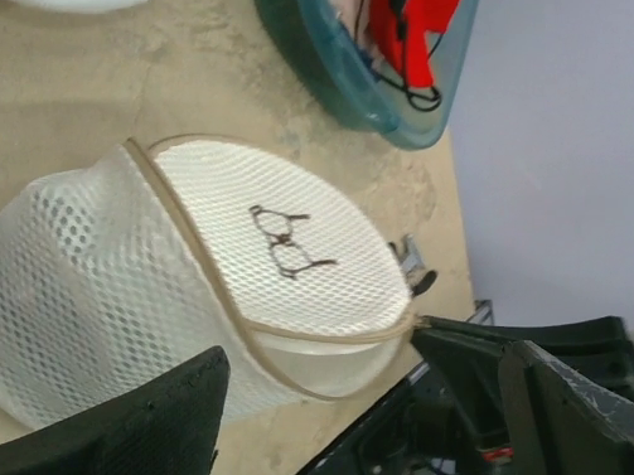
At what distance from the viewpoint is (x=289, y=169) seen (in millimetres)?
346

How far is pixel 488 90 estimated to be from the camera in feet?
2.45

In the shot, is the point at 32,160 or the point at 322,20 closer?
the point at 32,160

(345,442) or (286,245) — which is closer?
(286,245)

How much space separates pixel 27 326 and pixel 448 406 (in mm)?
443

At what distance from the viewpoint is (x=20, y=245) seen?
0.24 meters

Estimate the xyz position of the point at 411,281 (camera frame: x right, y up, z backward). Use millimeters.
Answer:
(115, -53, -641)

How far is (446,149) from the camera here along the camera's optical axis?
0.76 m

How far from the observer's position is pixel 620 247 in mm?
683

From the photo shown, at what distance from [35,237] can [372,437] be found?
0.41 meters

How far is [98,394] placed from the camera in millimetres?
250

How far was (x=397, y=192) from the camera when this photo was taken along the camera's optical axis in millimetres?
642

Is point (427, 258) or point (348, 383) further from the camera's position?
point (427, 258)

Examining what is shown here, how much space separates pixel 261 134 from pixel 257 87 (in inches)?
1.53

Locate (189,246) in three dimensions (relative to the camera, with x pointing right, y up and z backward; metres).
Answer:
(-0.048, -0.004, -0.218)

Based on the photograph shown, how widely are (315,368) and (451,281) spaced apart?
527 mm

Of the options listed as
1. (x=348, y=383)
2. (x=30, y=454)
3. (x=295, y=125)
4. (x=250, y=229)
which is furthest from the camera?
(x=295, y=125)

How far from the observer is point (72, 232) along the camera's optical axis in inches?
9.05

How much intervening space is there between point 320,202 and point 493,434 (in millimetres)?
175

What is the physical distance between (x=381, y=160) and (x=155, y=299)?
429mm

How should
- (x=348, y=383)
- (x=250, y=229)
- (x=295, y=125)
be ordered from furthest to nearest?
(x=295, y=125) → (x=250, y=229) → (x=348, y=383)

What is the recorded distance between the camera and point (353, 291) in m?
0.30

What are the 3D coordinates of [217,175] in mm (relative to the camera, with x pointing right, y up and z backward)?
(-52, 33, -305)
